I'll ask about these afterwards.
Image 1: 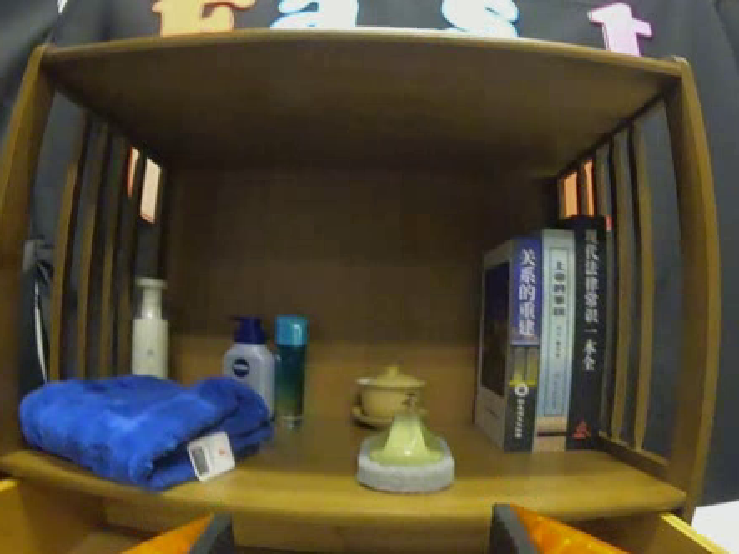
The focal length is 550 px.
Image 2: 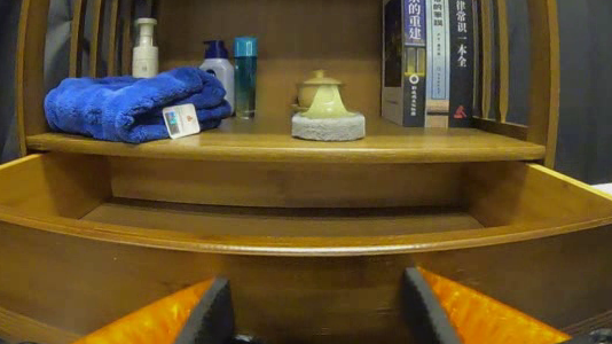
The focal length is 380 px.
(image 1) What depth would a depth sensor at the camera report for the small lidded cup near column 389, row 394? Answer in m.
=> approx. 0.598 metres
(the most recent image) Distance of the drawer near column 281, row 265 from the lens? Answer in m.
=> approx. 0.144 metres
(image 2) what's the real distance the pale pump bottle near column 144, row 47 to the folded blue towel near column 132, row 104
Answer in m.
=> approx. 0.305 metres
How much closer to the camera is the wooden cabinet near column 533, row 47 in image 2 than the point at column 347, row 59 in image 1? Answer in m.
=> 0.097 metres
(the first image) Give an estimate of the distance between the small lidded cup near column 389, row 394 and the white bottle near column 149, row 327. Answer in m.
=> approx. 0.291 metres
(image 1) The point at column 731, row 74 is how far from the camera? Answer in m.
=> approx. 1.180 metres
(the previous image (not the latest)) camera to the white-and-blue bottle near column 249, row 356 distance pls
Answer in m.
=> approx. 0.613 metres
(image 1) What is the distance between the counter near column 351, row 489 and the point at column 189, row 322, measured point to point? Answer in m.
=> approx. 0.415 metres
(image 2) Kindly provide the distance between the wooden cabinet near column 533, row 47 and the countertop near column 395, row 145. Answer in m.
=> approx. 0.187 metres
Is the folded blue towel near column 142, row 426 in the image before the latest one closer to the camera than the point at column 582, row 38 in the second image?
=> yes
